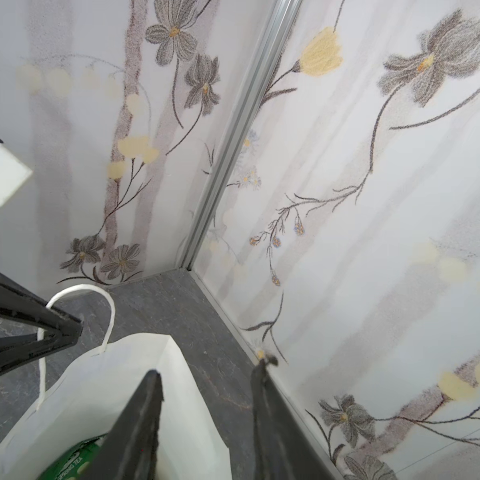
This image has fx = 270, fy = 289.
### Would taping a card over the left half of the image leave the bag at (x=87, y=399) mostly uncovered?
no

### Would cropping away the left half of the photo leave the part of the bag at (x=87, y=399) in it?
no

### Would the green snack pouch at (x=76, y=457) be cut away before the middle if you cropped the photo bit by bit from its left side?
yes

